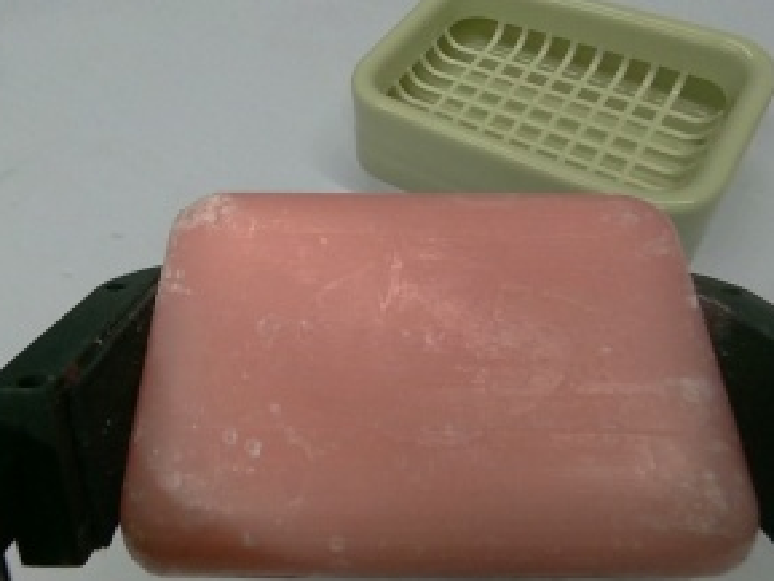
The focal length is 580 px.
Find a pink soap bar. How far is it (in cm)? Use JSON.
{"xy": [435, 405], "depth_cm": 6.9}
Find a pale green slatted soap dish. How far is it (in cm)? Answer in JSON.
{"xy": [534, 89], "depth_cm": 21.2}
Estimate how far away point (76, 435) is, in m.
0.066
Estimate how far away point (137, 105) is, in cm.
25.6
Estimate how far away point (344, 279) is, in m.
0.078
